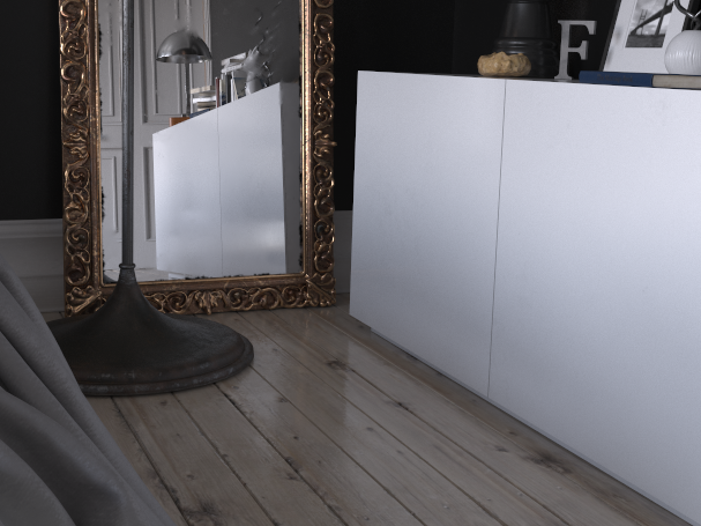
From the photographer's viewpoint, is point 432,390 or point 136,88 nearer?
point 432,390

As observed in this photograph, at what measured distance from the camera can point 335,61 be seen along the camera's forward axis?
3.93 m

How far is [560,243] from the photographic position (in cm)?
239

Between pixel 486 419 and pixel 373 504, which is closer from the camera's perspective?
pixel 373 504

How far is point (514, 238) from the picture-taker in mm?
2575

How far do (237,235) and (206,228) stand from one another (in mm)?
119

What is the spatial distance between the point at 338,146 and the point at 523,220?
5.20 feet

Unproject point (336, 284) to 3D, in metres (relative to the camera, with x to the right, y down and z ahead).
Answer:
(-0.05, 0.09, 4.07)

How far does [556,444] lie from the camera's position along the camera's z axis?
255 centimetres

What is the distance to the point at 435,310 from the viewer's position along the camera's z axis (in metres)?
2.98

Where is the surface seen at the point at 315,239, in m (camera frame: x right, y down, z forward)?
(-0.13, -0.09, 3.83)

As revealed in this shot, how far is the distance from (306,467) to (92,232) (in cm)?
148

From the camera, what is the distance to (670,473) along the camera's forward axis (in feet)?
6.87

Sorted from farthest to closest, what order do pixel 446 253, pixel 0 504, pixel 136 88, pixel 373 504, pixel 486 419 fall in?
pixel 136 88
pixel 446 253
pixel 486 419
pixel 373 504
pixel 0 504

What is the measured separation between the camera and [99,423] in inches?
55.8

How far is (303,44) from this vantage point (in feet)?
12.2

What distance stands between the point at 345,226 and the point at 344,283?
231mm

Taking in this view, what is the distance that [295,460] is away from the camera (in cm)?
239

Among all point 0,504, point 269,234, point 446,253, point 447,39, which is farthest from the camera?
point 447,39

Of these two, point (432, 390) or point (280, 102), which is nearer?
point (432, 390)

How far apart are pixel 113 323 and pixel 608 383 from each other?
1.47 m

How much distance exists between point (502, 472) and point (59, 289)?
1918 mm

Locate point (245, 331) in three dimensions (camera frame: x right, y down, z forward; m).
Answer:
(-0.36, 0.23, 3.48)
